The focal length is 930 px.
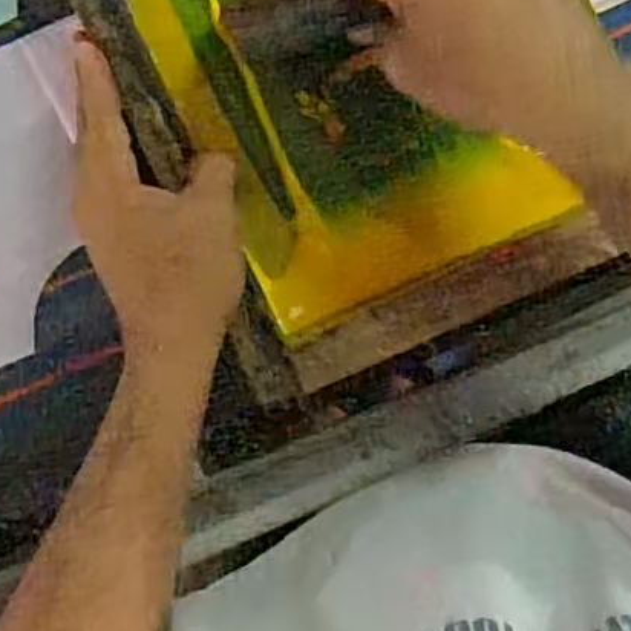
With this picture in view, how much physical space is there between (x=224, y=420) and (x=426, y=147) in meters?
0.185

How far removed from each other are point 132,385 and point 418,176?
7.65 inches

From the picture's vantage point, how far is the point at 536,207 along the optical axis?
1.664 ft

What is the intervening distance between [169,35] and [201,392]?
198mm

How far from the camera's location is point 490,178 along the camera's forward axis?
1.675 feet

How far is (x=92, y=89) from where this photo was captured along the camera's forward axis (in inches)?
17.86

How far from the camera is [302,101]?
1.671ft

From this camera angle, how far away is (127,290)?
1.452 feet

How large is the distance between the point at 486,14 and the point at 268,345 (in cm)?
19.9

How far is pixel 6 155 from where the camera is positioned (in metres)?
0.509

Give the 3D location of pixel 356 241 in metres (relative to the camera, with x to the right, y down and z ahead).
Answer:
(0.023, -0.043, 0.520)

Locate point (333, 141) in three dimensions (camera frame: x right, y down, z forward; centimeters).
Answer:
(1.0, -9.8, 51.3)

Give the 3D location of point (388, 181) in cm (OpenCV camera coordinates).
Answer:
(4.1, -7.6, 51.7)

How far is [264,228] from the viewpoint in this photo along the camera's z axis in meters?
0.512

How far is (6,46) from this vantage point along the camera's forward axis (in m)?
0.503

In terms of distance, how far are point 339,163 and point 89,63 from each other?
146 millimetres

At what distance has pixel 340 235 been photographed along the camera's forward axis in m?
0.519

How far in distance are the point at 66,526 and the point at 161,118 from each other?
0.202 m
